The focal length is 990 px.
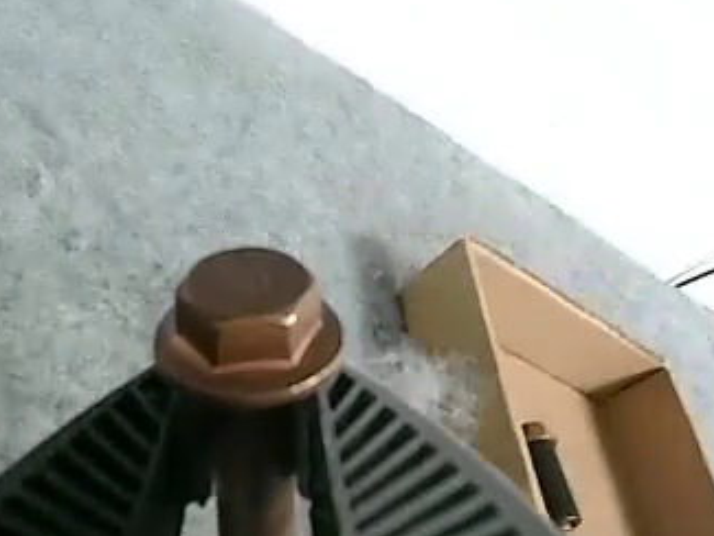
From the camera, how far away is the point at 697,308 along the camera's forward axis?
79.6cm

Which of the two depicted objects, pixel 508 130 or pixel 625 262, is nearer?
pixel 508 130

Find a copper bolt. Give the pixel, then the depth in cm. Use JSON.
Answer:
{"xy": [249, 367], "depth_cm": 11.2}

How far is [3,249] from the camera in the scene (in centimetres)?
28.4

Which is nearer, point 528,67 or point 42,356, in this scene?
point 42,356

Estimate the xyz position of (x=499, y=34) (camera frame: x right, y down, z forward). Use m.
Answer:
(0.080, -0.132, 0.563)

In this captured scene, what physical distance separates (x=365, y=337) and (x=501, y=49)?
0.774 ft

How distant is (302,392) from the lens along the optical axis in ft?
0.365

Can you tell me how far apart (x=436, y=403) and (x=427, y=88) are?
0.819ft

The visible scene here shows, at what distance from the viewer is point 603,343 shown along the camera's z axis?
0.495 metres

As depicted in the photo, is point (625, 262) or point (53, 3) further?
point (625, 262)

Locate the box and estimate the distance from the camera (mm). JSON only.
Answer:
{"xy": [620, 367], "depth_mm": 510}

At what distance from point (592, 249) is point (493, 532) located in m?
0.626

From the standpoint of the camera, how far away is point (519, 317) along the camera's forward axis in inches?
18.38

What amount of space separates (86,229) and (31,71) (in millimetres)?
72

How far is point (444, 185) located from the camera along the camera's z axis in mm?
582

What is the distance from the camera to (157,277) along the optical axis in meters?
0.331

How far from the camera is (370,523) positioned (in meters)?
0.096

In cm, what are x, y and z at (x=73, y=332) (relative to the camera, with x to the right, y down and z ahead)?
(-8.3, 1.9, 28.5)
